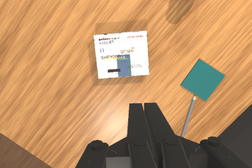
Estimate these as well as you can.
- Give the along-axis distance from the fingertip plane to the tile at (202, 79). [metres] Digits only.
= 0.327
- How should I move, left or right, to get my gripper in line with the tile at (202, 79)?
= right
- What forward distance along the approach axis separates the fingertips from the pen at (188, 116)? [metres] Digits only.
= 0.327
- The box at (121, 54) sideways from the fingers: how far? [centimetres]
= left by 1.5
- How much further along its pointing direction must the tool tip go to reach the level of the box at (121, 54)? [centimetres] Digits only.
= 29.8
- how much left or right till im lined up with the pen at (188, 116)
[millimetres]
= right by 136
